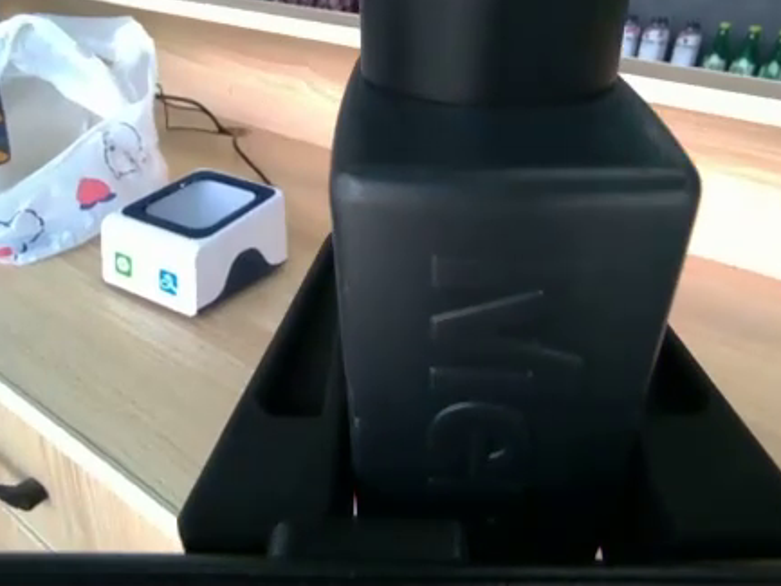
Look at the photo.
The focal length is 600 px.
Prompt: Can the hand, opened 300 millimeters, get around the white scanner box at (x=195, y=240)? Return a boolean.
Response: True

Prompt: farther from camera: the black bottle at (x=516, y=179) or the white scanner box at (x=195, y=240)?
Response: My answer is the white scanner box.

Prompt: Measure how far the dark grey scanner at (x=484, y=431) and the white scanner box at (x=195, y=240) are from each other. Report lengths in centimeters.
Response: That's roughly 37.5 centimeters.

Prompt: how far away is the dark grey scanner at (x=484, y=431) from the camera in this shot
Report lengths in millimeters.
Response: About 69 millimeters from the camera.

